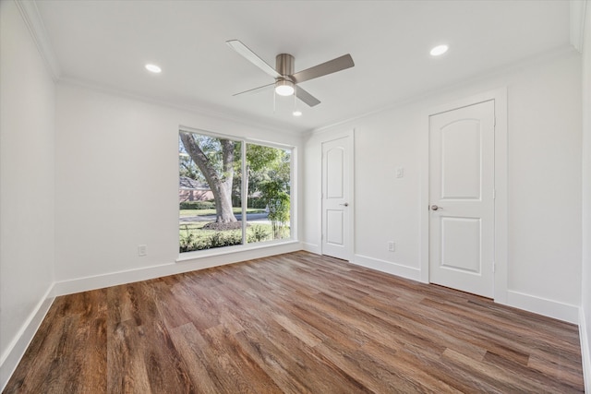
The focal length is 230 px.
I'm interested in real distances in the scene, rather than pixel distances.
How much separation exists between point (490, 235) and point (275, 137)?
3.31m

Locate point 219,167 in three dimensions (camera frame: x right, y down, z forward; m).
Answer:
(-1.21, -0.47, 3.70)

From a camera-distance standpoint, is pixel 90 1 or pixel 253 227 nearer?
pixel 90 1

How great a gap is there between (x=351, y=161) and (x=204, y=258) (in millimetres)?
2643

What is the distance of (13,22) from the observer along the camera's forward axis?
1.44 m

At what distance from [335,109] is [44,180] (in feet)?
10.9

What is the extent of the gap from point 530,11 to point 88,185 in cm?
420

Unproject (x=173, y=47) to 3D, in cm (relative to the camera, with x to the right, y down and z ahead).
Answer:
(-104, -127, 198)

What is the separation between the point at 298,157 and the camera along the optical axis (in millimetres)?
4539

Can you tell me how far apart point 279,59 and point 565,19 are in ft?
6.91

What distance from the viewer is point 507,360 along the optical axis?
149 cm

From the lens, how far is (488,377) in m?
1.35

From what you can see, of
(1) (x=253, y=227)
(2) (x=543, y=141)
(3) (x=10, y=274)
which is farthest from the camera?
(1) (x=253, y=227)

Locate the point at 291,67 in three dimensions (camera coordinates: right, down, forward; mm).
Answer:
(-37, -1142, 2062)

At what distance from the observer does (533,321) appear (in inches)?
76.8

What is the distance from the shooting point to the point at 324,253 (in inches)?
163

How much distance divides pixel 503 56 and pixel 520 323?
7.58 feet

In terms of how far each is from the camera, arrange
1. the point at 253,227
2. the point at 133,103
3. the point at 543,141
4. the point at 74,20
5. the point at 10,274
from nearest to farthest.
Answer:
the point at 10,274, the point at 74,20, the point at 543,141, the point at 133,103, the point at 253,227

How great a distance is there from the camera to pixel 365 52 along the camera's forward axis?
2.04 m

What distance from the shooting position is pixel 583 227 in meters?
1.85

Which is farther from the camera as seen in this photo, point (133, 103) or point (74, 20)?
point (133, 103)

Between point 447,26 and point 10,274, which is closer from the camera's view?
point 10,274

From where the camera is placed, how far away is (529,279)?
2143mm
